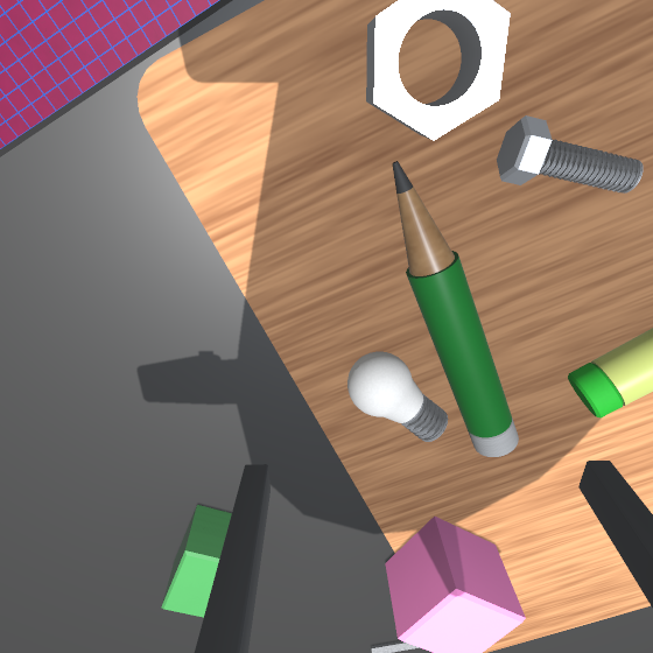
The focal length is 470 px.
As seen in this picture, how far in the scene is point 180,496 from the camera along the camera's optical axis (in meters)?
0.20

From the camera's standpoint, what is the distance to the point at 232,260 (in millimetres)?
154

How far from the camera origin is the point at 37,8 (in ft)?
2.34

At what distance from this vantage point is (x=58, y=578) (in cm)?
22.2

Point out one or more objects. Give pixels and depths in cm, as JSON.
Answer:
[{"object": "bulb", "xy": [394, 395], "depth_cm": 15.4}, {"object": "marker", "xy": [454, 325], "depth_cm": 14.8}, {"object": "nut", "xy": [475, 72], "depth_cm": 11.8}, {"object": "block", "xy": [451, 591], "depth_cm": 18.0}, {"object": "bolt", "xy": [562, 160], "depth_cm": 13.1}]

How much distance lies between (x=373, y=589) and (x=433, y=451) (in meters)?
0.09

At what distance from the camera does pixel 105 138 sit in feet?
0.45

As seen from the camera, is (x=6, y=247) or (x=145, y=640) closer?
(x=6, y=247)

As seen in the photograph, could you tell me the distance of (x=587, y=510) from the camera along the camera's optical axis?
21.3 centimetres

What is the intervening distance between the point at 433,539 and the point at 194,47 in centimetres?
20.1

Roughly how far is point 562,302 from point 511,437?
0.05m

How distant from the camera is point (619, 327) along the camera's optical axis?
0.17 m

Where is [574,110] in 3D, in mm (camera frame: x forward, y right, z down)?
(137, 72, -63)

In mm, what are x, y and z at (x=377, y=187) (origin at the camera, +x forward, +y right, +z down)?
(145, 16, -43)

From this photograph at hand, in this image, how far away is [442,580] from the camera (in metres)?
0.19

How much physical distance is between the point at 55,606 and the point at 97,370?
145 millimetres

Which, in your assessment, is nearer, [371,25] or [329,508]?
[371,25]

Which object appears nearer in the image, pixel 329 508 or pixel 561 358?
pixel 561 358
